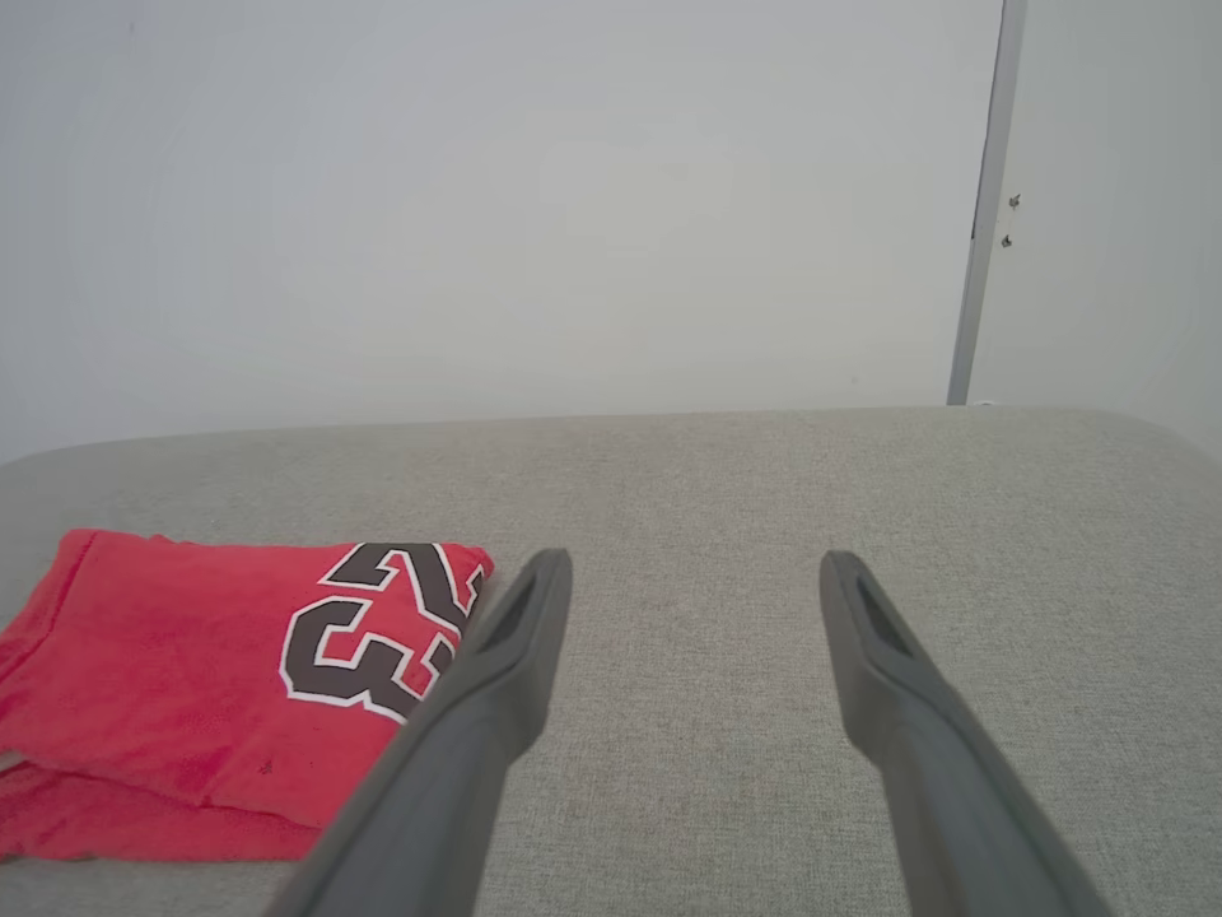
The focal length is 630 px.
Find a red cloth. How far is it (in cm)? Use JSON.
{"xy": [199, 683], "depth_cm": 24.6}
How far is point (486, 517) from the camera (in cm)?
37.2
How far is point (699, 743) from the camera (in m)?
0.243
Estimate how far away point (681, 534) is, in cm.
34.6
